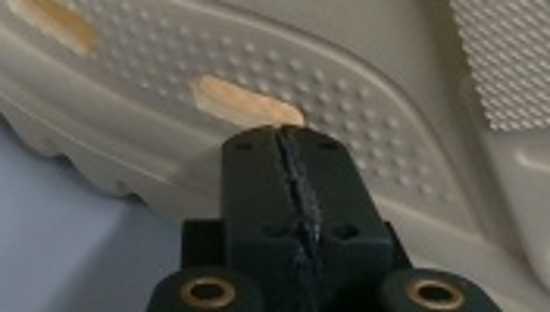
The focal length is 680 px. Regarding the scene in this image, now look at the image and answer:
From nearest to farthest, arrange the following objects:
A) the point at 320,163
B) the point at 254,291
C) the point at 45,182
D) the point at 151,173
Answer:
1. the point at 254,291
2. the point at 320,163
3. the point at 151,173
4. the point at 45,182

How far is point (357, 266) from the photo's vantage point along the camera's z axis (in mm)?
78

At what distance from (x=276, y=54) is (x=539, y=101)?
3.7 cm

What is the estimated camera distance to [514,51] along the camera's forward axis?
95mm

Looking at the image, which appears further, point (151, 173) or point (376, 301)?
point (151, 173)

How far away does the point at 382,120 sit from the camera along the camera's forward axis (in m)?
0.095

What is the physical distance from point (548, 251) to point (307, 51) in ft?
0.157

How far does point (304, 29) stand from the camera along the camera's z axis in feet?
0.370

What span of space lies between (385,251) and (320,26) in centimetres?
4.7

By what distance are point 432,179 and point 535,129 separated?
18 mm

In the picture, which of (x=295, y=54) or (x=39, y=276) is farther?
(x=39, y=276)

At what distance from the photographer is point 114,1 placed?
0.097 meters

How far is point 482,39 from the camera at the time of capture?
96mm

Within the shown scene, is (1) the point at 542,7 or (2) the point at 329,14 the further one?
(2) the point at 329,14

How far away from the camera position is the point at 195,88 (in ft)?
0.335

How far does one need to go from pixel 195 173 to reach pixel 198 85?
15mm

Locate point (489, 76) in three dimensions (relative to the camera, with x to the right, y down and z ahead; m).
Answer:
(0.030, -0.011, 0.099)

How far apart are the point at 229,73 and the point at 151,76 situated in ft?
0.044

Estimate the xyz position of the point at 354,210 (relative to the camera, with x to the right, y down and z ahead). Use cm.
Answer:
(0.9, 0.7, 8.3)

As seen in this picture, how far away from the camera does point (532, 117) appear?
9.9 centimetres

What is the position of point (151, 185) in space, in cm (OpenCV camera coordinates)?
(-2.2, 0.5, 11.8)

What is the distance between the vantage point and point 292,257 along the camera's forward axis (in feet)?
0.252

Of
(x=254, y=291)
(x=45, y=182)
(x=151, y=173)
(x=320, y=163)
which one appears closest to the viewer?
(x=254, y=291)
